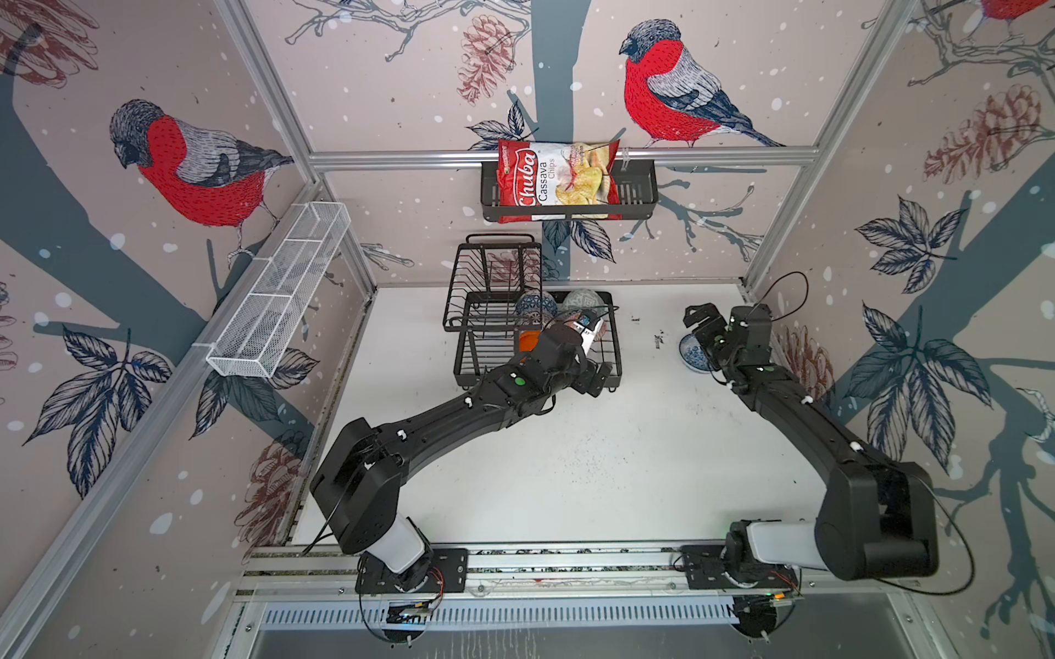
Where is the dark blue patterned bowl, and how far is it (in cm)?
(537, 305), 114.0 cm
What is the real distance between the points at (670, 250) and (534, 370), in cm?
78.3
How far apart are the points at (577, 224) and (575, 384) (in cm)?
57.4
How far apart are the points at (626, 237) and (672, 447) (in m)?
0.608
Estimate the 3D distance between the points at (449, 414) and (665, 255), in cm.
93.9
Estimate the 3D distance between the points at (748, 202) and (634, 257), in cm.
33.8
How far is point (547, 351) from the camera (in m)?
0.604
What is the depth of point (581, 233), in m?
1.179
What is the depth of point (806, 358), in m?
1.033
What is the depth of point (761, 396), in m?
0.605
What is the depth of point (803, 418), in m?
0.533
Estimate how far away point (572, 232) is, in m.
1.176
